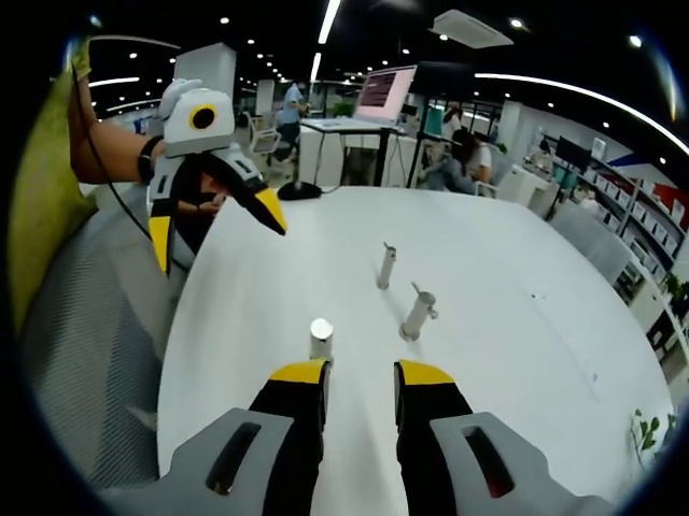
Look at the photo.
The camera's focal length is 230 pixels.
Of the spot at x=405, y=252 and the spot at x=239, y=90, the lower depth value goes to the spot at x=405, y=252.
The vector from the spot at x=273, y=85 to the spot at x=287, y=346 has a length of 5999 millimetres.
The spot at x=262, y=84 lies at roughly 3863 millimetres from the camera.
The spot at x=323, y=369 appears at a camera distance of 97 millimetres.
